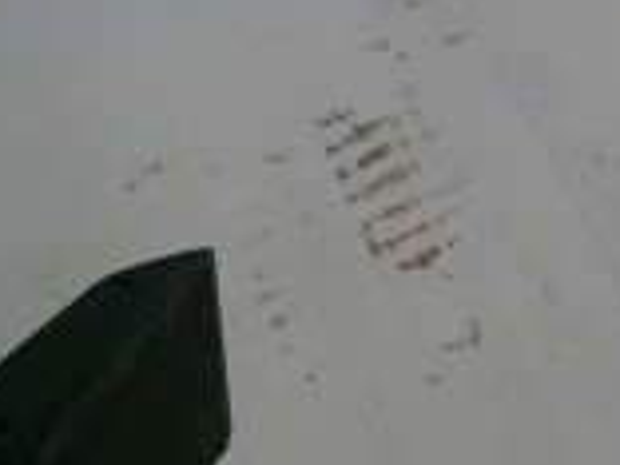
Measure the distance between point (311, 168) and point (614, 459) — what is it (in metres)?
0.152

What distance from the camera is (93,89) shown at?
35.6cm

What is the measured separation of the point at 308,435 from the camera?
11.59 inches

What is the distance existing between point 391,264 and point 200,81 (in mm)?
106

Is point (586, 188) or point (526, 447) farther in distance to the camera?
point (586, 188)

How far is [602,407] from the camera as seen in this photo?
0.931ft

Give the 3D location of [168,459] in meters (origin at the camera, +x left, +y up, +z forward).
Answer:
(0.013, -0.022, 0.089)

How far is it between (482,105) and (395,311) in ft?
0.296

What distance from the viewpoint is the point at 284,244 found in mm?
321

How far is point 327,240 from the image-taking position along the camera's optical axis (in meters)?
0.320

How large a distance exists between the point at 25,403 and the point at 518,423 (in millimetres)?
237

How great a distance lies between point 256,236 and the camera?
324 mm

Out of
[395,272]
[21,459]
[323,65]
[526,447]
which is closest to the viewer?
[21,459]

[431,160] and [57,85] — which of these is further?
[57,85]

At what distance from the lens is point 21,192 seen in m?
0.343

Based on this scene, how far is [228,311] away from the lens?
315 mm

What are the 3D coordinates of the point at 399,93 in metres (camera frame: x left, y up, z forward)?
(-0.036, 0.054, 0.339)

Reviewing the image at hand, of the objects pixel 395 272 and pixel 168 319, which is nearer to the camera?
pixel 168 319

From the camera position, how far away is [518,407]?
0.288 m

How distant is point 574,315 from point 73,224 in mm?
183

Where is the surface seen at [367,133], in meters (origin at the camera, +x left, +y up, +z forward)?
(-0.023, 0.038, 0.334)

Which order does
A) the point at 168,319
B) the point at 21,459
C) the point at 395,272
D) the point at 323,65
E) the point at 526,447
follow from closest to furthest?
the point at 21,459 < the point at 168,319 < the point at 526,447 < the point at 395,272 < the point at 323,65

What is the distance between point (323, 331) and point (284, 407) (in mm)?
29
